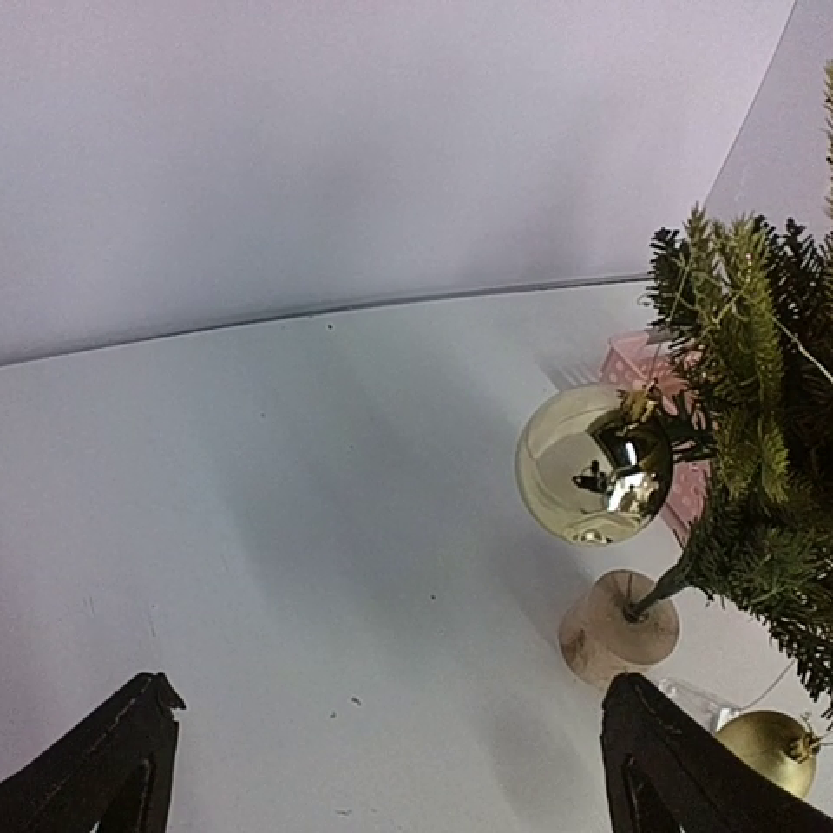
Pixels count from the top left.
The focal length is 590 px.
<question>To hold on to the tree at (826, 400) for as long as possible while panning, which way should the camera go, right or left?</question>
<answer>right</answer>
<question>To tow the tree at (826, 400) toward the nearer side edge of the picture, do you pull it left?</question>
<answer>no</answer>
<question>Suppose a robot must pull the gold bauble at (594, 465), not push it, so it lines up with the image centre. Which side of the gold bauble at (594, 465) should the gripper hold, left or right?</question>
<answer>left</answer>
